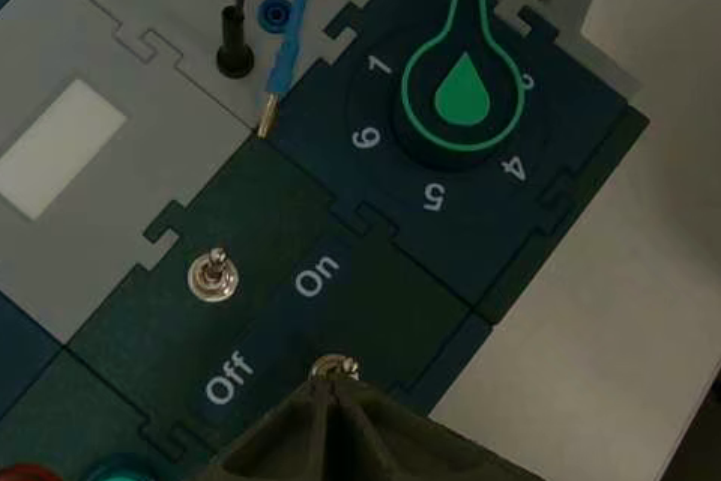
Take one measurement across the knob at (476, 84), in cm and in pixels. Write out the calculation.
Real size ≈ 4.1 cm
Endpoints: (416, 48), (520, 111)
Apparent size = √((520 − 416)² + (111 − 48)²) = 122 px
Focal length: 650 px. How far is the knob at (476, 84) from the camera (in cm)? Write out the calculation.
Distance from the camera = focal length × real size / apparent size = 650 × 4.1 / 122 = 21.8 cm
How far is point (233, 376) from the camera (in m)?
0.222
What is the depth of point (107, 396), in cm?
22.0
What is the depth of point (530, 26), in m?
0.243
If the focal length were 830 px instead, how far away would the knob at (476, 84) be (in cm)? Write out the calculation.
Distance from the camera = focal length × real size / apparent size = 830 × 4.1 / 122 = 27.9 cm
